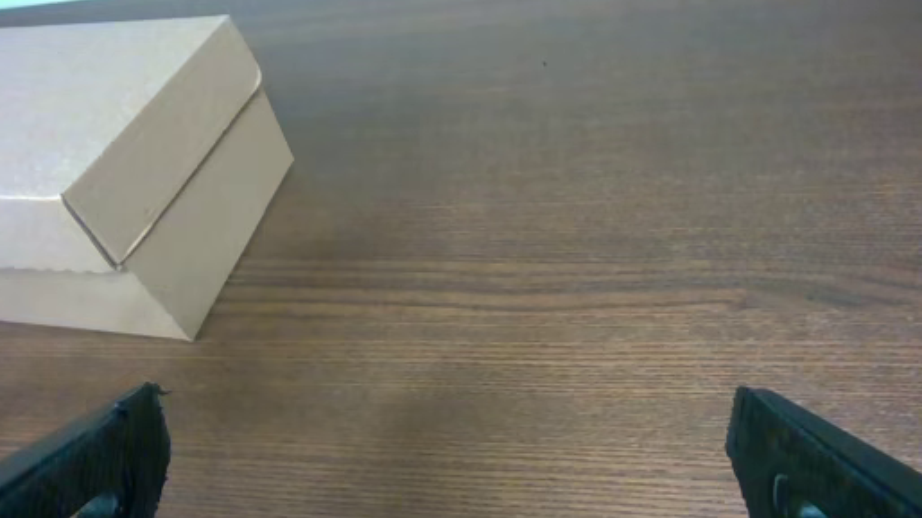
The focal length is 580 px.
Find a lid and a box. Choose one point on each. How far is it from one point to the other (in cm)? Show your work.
Lid: pixel (58, 122), depth ≈ 24.5 cm
Box: pixel (90, 155), depth ≈ 22.3 cm
Offset in the image plane ≈ 3.2 cm
Depth offset = 24.5 - 22.3 = 2.2 cm
Total distance = √(offset in the image plane² + depth offset²) = √(3.2² + 2.2²) = 3.9 cm
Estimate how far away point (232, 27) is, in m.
0.297
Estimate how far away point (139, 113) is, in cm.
24.0
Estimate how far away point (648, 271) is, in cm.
27.0
